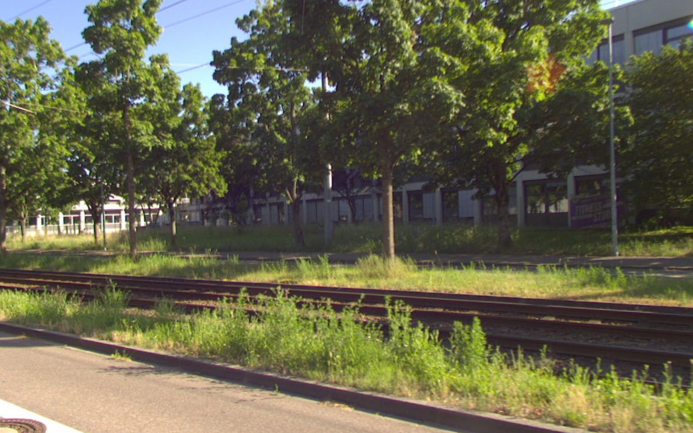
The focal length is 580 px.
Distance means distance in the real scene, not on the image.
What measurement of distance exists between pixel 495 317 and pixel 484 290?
10.5ft

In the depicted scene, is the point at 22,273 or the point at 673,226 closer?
the point at 22,273

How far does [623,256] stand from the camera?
23575 mm

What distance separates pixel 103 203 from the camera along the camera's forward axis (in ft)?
139

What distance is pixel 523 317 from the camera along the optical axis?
10.9 meters

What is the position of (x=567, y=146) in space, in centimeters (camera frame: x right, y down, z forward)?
(901, -278, 2589)

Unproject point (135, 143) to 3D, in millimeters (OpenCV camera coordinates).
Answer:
(-7955, -2705, 21137)

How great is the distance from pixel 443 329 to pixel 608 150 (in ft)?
68.3

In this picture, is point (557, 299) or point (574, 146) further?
point (574, 146)

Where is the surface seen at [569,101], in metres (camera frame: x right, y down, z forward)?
(7.80, -3.98, 22.27)

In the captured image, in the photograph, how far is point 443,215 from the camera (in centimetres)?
4782

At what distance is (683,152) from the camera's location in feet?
89.2

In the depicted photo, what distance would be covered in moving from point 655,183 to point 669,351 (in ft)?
72.2

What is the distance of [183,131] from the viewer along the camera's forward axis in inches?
903

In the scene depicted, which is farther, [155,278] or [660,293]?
[155,278]

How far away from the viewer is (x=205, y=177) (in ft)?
132

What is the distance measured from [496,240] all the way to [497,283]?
17924 millimetres

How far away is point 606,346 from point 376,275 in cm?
852

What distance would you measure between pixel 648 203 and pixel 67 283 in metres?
29.1

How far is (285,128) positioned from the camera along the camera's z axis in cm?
3496

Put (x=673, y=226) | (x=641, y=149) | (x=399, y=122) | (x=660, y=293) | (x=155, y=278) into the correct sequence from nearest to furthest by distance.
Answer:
(x=660, y=293), (x=399, y=122), (x=155, y=278), (x=641, y=149), (x=673, y=226)

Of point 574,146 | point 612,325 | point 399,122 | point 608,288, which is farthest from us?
point 574,146

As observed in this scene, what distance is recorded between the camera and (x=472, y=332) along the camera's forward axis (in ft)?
30.0
